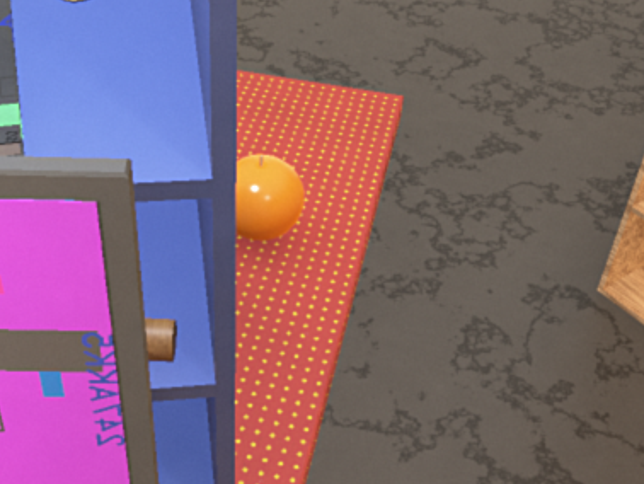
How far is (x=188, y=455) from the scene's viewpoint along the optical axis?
0.700 metres

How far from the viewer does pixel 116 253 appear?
26.9 cm

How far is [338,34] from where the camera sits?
2849mm

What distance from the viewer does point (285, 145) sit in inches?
39.92

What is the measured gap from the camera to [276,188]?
854 mm

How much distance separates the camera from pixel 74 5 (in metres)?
0.581

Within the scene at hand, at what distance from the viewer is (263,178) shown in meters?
0.854

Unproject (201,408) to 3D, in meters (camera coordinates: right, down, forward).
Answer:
(-0.091, 0.125, 0.733)

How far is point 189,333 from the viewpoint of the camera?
0.589 metres

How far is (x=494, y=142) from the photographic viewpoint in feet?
8.157
